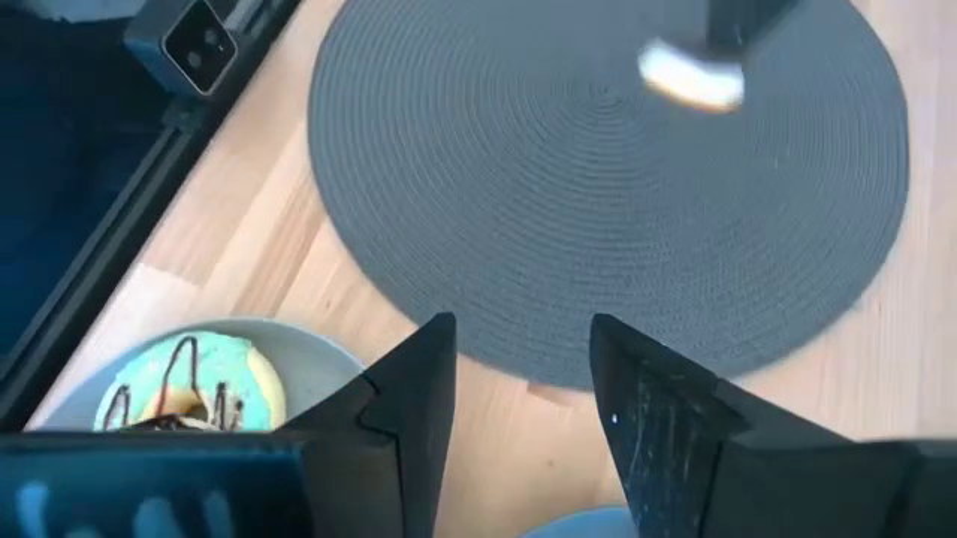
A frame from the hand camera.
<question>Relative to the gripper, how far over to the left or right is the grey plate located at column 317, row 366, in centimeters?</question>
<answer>left by 9.1 centimeters</answer>
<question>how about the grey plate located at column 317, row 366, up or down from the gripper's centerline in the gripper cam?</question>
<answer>down</answer>
